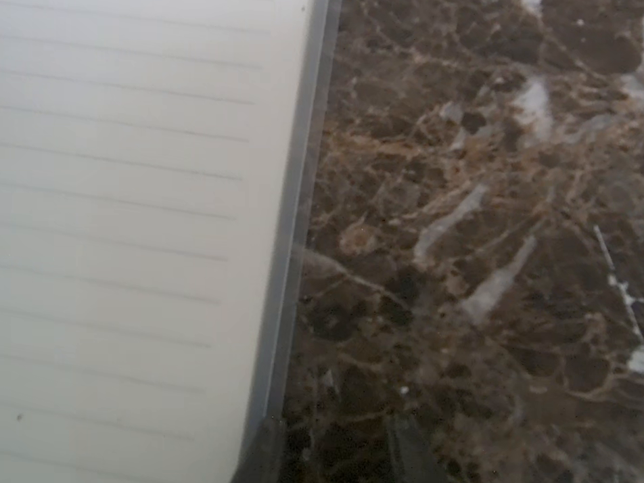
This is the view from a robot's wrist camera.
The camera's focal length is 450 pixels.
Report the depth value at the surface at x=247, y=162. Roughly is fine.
11 cm
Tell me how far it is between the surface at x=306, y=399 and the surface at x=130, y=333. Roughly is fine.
4 cm
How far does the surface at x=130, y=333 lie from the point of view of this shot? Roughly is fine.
11 cm
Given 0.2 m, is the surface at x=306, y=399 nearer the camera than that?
yes
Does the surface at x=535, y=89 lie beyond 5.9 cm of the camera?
yes
